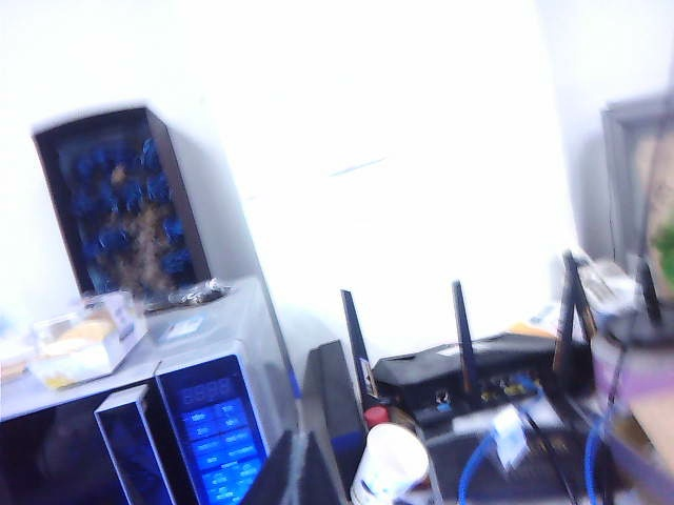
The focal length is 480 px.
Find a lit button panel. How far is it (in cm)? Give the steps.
Location: (216, 437)
Edges: (178, 444), (256, 419)
Size in pixels = √((256 − 178)² + (444 − 419)²) = 82 px
Real size ≈ 7.5 cm
Depth = focal length × real size ÷ size in pixels = 480 × 7.5 ÷ 82 = 43.9 cm
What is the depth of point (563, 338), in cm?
65.3
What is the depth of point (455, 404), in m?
0.650
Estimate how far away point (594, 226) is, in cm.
100.8
